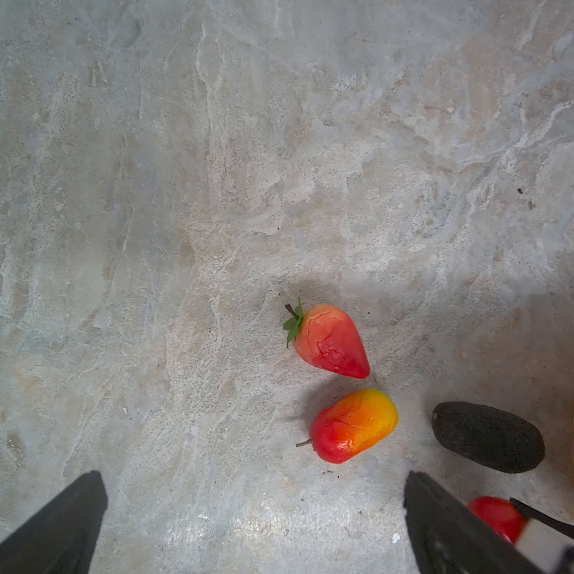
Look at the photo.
Query: What is the maximum extent of the strawberry located at (322, 329)? In inches, please.
Result: 2.9
Query: Tell me if the strawberry located at (322, 329) would slide into a 0.88 inches opening without touching the sides. Write 1 for yes and 0 for no.
Result: 0
Query: I'd like the distance from the camera to the strawberry located at (322, 329). In inches, please.
Result: 10.7
